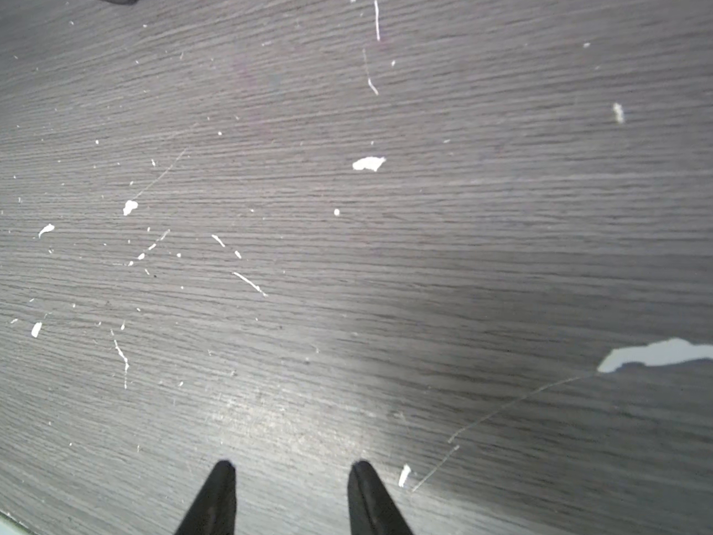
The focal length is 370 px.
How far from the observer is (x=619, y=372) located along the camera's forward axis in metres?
0.131

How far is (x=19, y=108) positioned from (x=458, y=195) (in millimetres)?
293

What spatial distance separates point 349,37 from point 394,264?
0.308ft

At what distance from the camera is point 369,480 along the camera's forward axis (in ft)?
0.276

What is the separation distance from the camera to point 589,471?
132mm

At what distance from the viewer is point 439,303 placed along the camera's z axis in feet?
0.479

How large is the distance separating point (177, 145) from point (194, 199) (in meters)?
0.031

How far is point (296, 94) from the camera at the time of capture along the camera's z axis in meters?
0.166

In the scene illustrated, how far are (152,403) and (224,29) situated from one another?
0.605 feet

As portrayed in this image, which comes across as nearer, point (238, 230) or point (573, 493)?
point (573, 493)

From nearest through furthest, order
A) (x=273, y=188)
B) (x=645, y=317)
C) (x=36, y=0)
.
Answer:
1. (x=645, y=317)
2. (x=273, y=188)
3. (x=36, y=0)

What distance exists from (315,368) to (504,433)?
0.235ft

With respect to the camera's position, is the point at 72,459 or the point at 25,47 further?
the point at 25,47

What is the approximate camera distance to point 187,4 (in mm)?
187

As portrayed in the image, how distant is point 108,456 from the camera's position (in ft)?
0.613

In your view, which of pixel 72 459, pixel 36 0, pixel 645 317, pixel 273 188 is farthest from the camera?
pixel 36 0

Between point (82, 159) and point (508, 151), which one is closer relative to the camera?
point (508, 151)

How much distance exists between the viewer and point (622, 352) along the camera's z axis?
13.2 centimetres

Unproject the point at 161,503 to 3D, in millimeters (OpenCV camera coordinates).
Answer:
(-100, 113, 176)

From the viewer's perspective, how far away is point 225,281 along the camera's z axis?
0.563 ft

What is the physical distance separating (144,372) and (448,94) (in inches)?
7.44

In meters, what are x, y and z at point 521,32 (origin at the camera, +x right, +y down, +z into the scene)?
(0.057, -0.078, 0.144)

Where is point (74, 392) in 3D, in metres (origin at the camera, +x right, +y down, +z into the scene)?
(-0.168, 0.070, 0.196)
